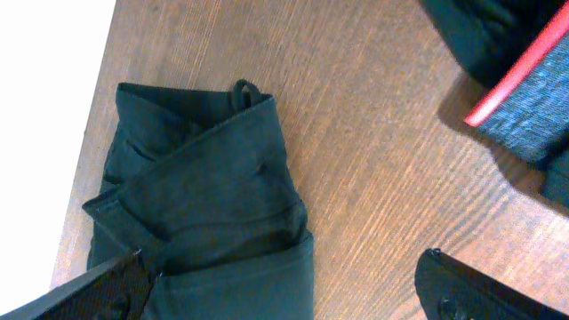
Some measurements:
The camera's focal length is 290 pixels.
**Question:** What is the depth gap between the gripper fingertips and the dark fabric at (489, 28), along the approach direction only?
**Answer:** Estimated 12.3 cm.

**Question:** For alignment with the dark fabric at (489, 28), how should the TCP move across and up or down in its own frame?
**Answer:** The gripper should go 12.8 cm to the right and 7.2 cm up.

